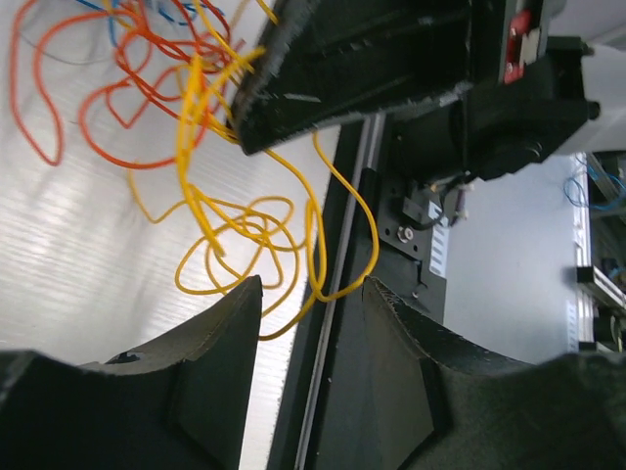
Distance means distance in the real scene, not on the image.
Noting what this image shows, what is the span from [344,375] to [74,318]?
185mm

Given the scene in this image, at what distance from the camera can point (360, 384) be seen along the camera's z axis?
0.296 meters

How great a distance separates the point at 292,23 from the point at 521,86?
0.213 meters

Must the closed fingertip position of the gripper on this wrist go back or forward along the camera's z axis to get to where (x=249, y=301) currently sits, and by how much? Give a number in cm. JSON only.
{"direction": "back", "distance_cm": 2.6}

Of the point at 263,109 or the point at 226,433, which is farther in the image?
the point at 263,109

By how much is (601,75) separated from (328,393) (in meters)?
0.286

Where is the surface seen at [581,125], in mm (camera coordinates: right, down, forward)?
(175, -76, 249)

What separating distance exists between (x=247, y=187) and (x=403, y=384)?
0.651 ft

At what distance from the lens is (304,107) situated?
0.410 feet

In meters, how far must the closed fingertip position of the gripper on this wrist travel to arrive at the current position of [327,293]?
0.148

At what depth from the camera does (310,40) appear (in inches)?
4.46

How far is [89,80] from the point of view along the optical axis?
0.202 meters

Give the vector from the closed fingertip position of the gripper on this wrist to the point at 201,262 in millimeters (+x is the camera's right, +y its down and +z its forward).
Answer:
(-66, -4, 80)

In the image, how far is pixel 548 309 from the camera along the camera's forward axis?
0.558 m

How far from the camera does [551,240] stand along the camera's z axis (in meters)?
0.600

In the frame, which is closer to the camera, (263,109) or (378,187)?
(263,109)

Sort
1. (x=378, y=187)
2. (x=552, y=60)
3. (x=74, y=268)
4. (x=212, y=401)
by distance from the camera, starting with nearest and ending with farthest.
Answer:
(x=212, y=401) → (x=74, y=268) → (x=552, y=60) → (x=378, y=187)

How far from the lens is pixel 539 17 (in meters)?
0.113

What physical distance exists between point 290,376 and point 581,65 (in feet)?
0.943

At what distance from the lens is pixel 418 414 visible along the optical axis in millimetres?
71

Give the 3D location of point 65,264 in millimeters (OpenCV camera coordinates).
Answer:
(-121, 11, 184)

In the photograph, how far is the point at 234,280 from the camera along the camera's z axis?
0.795 ft

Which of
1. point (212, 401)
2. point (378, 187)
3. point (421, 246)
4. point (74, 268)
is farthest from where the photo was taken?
point (421, 246)

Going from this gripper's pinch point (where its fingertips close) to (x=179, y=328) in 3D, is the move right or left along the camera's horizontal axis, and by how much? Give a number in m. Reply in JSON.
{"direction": "left", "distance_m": 0.032}

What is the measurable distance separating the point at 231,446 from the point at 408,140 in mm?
304

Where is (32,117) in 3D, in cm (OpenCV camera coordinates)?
(-13.7, -6.0, 18.3)

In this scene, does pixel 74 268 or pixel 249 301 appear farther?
pixel 74 268
